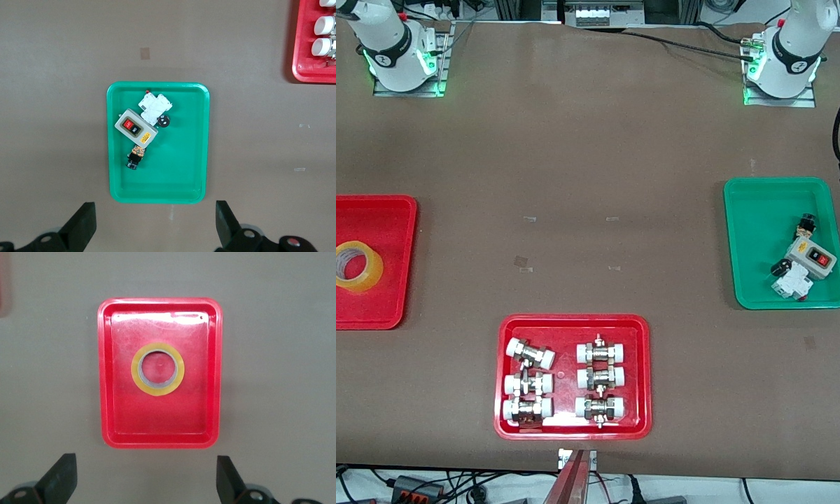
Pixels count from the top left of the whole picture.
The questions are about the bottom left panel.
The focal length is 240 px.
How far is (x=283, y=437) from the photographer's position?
0.576 meters

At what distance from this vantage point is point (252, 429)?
0.572 metres

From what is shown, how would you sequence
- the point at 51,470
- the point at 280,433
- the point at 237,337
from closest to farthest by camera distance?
the point at 51,470, the point at 237,337, the point at 280,433

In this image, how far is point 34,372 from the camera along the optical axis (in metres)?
0.547

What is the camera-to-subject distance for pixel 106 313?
50.8cm

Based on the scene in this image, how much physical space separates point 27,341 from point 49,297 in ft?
0.367

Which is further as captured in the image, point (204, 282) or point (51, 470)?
point (204, 282)

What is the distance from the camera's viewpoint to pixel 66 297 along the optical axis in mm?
522

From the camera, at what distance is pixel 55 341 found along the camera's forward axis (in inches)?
21.13

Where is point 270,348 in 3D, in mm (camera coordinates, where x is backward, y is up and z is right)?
(-543, 68, 232)

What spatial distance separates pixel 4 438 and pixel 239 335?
610 mm

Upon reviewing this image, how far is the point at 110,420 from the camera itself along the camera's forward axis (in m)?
0.552

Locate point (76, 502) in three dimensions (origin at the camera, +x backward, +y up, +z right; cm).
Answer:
(-59.8, -31.1, -23.0)

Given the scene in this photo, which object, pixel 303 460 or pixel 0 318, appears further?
pixel 303 460

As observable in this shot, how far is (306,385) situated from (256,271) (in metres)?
0.285

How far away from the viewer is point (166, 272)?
0.516 m

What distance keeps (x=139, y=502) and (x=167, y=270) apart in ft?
1.829
